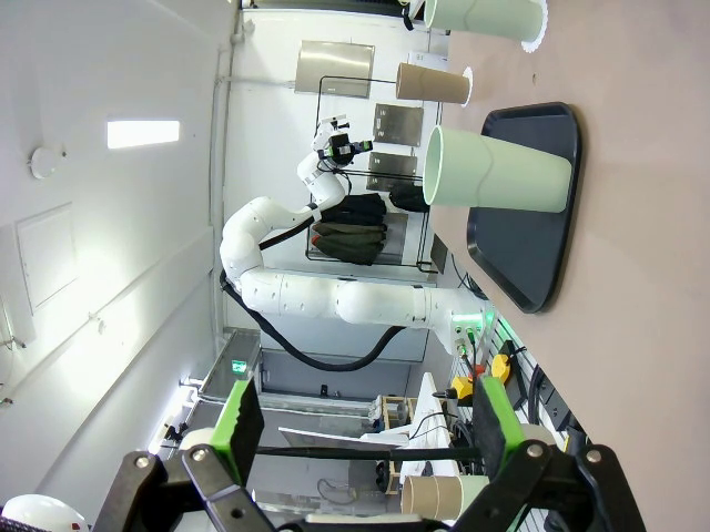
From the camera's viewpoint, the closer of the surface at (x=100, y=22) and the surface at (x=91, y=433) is the surface at (x=100, y=22).
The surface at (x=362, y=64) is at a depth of 4.07 m.
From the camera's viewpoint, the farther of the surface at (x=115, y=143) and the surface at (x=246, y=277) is the surface at (x=115, y=143).
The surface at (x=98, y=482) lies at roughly 2.14 m from the camera.
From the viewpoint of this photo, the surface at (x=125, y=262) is 2.61 m away.
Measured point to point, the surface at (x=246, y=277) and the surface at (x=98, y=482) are 2.38 m apart.
